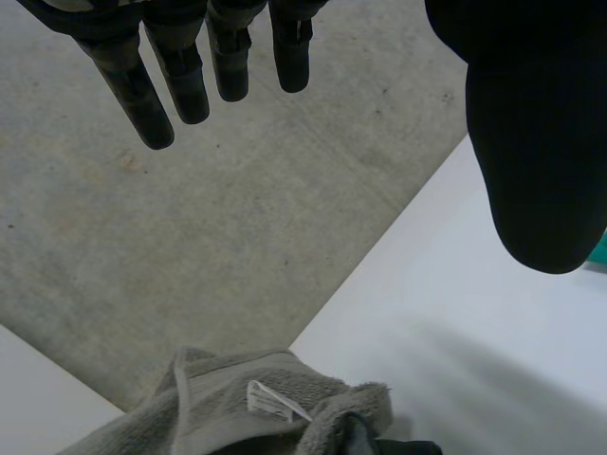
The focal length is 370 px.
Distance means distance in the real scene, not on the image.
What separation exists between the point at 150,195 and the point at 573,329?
1.883ft

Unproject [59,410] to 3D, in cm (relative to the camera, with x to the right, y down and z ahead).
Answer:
(-36.4, 26.8, 54.8)

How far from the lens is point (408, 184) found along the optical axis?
678mm

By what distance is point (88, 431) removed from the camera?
0.55 metres

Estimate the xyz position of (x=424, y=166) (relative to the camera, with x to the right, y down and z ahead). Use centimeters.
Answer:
(22.0, -11.8, 68.1)

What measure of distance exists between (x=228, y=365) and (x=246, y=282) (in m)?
0.32

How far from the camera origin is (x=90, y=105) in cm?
58.4

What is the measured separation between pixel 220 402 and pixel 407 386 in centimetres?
16.6

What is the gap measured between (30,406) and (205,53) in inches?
23.57

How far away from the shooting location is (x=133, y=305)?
60.9 centimetres

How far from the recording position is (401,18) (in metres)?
0.66

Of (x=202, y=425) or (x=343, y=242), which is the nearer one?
(x=202, y=425)

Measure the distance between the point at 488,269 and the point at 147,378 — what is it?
21.81 inches

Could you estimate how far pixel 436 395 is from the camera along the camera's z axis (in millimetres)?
294

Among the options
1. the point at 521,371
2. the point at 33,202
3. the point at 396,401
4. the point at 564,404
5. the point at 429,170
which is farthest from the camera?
the point at 429,170

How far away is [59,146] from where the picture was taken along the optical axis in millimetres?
580

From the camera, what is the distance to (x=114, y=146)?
0.59 metres

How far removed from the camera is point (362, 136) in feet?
2.16

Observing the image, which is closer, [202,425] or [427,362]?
[202,425]

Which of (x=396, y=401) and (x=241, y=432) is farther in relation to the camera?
(x=396, y=401)

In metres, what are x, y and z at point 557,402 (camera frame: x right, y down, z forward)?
(0.149, 0.101, 0.217)

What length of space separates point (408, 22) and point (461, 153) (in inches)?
10.06

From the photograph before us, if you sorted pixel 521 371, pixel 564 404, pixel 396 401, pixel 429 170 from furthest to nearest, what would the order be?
pixel 429 170 > pixel 396 401 > pixel 521 371 > pixel 564 404
